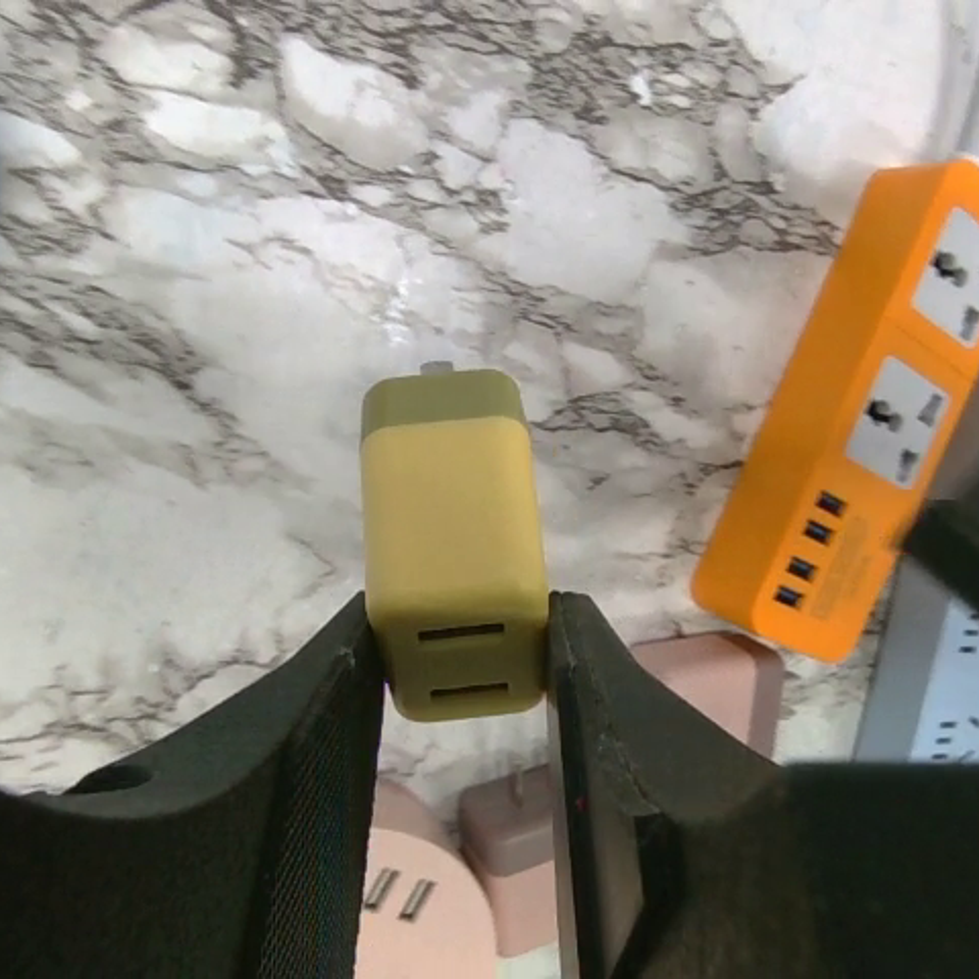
Choose which is longer in real life, the orange power strip or the yellow plug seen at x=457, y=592.
Answer:
The orange power strip.
The orange power strip doesn't move. Which way, right or left, does the yellow plug need to travel in the image to reach it?
Answer:
Right.
From where the camera sits, is the orange power strip closer or farther than the yellow plug?
Answer:
Farther.
Tell me whether the yellow plug needs to go down or up in the image to reach the orange power strip.
Answer:
Up.
